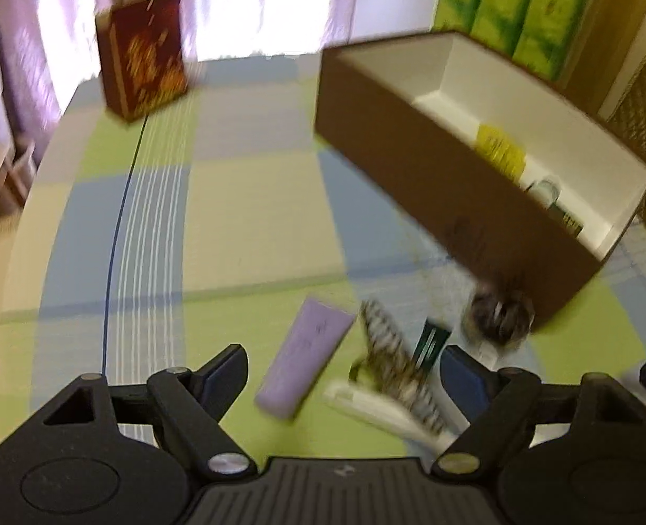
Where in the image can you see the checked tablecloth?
(246, 216)

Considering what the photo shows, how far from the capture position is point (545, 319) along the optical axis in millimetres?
301

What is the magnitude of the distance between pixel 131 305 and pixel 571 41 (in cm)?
70.0

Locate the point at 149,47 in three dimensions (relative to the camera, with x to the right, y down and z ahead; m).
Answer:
(-0.214, -0.259, 0.392)

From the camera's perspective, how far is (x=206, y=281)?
1.090 ft

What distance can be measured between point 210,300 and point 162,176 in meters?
0.170

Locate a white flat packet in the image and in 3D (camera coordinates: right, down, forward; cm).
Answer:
[378, 408], at (3.8, 10.3, 26.2)

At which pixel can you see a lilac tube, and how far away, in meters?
(305, 364), 0.273 meters

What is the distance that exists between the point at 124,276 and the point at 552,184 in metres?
0.473

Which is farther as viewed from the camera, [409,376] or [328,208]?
[328,208]

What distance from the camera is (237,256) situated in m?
0.350

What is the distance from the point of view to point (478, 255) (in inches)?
13.29

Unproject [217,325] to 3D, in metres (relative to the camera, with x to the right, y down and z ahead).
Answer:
(-0.086, 0.051, 0.309)

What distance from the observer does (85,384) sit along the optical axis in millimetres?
83

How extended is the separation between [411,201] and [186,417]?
34.2cm

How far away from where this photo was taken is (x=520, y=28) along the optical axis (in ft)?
1.637

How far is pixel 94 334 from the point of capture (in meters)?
0.289

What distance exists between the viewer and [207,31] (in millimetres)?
1268

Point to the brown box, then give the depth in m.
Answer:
(437, 183), 0.339 m

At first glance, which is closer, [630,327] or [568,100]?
[630,327]

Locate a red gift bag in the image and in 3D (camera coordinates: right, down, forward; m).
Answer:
(145, 59), at (-0.221, -0.246, 0.400)

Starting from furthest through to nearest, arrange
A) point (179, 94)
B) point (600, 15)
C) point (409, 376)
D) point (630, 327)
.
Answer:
1. point (600, 15)
2. point (179, 94)
3. point (630, 327)
4. point (409, 376)

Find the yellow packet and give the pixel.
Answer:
(499, 152)
